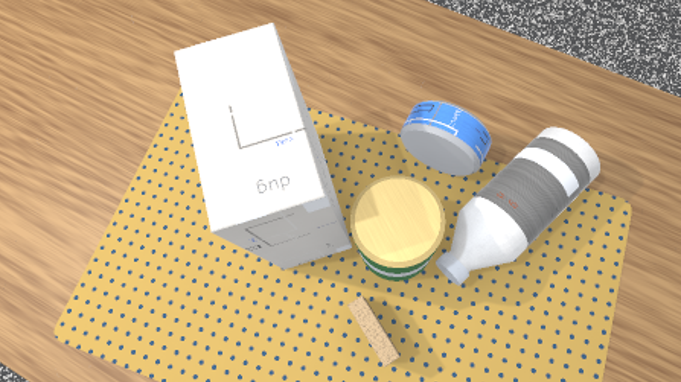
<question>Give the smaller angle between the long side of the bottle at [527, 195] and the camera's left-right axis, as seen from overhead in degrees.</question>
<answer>42</answer>
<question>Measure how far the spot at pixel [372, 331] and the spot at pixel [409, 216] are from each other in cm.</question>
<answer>11.1</answer>
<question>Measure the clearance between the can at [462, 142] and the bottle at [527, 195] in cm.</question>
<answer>1.5</answer>
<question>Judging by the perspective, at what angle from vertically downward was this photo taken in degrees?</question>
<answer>19</answer>
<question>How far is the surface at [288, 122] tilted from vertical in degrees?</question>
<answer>90</answer>
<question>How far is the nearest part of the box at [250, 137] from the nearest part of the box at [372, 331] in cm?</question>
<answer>5.2</answer>
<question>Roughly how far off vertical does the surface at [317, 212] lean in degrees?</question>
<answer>0</answer>
